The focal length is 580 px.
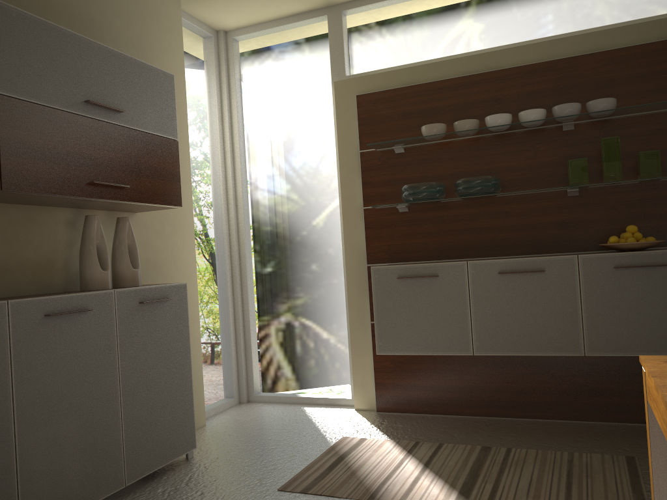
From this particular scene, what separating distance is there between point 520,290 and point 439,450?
1022 mm

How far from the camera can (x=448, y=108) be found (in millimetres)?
3859

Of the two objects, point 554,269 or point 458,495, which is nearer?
point 458,495

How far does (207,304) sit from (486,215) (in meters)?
2.12

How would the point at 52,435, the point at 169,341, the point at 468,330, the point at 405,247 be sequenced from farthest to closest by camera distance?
the point at 405,247, the point at 468,330, the point at 169,341, the point at 52,435

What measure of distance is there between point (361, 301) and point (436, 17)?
2.07 meters

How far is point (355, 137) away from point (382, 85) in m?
0.41

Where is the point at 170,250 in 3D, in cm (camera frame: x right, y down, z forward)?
(-107, 1, 379)

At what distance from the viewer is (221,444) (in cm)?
356

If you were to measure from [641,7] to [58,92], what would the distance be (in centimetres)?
337

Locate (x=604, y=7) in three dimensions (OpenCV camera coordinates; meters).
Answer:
(1.70, -1.53, 3.64)

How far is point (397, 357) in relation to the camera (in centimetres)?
401

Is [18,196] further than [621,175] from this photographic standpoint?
No

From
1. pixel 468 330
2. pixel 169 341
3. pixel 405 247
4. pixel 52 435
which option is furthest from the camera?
pixel 405 247

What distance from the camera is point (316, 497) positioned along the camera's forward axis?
2684mm

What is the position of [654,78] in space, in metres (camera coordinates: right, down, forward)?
(1.88, -1.01, 3.39)

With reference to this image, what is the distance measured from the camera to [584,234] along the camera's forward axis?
3544 mm

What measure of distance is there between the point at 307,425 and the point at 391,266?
3.99 feet

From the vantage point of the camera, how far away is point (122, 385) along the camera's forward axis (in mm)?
2852

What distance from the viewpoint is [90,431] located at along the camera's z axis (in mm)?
2647

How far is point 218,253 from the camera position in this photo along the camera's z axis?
4.50 metres

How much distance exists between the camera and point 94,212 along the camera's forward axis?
321cm

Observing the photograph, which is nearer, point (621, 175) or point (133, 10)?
point (621, 175)
